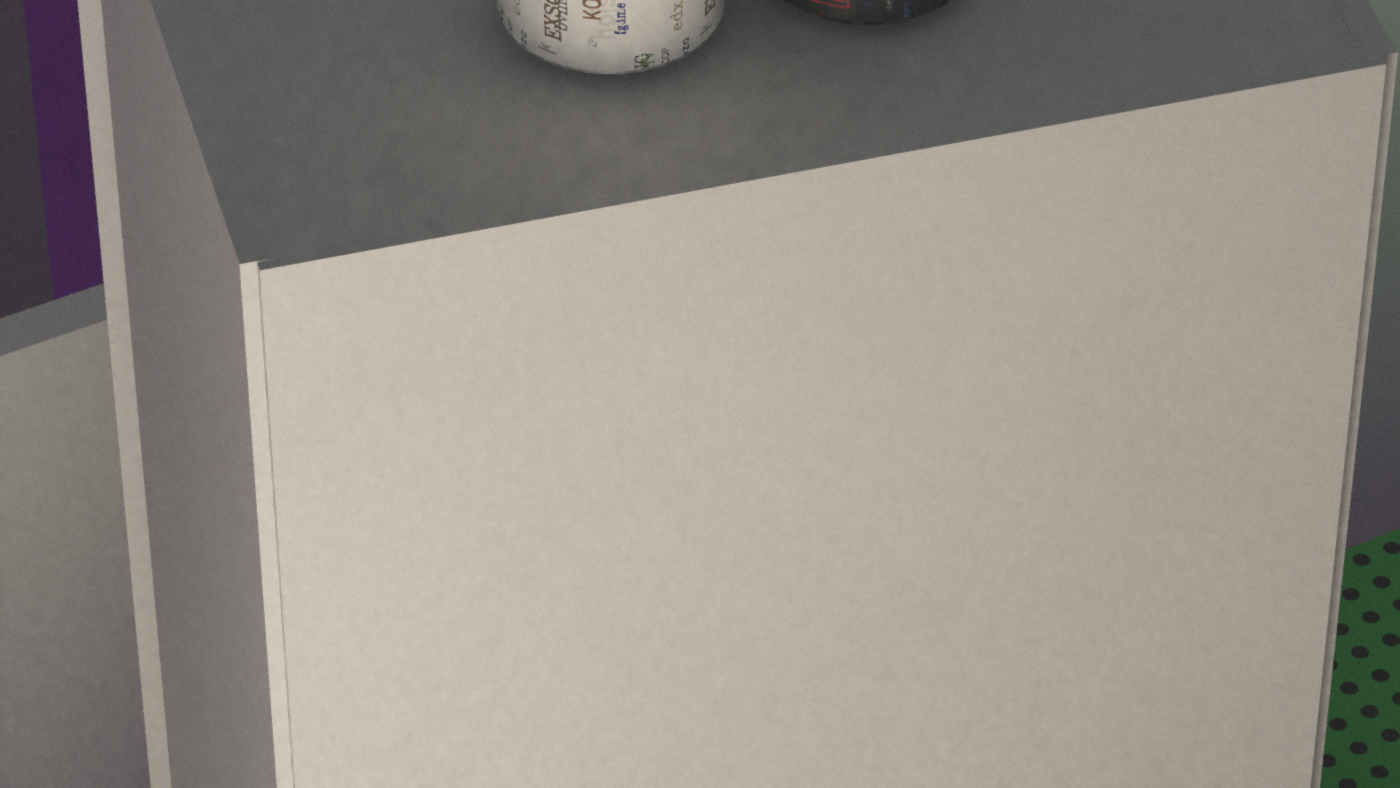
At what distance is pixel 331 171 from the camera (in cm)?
161.9

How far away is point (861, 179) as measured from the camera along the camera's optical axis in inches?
64.08

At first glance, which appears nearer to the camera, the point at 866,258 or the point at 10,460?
the point at 866,258

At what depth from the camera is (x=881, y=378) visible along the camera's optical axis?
1682 millimetres

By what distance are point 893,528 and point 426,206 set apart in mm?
201

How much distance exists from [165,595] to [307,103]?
34.0cm

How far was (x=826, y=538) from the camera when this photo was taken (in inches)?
67.72

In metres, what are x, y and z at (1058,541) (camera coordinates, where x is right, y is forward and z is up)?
(0.109, 1.749, -0.045)

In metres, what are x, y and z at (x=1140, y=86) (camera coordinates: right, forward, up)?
(0.126, 1.647, 0.088)

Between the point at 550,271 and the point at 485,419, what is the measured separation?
5.6 cm

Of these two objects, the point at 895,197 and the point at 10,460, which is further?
the point at 10,460

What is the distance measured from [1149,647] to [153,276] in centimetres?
33.2

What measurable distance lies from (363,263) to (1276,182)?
10.78 inches

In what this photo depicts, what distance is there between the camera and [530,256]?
63.48 inches

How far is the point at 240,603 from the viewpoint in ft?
5.690

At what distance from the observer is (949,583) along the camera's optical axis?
1748mm

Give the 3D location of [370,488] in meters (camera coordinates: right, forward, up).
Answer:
(-0.095, 1.655, -0.027)

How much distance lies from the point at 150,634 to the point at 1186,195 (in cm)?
48.7

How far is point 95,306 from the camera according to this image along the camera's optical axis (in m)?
2.220

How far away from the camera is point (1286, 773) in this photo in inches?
72.86

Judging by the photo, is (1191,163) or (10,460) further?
(10,460)
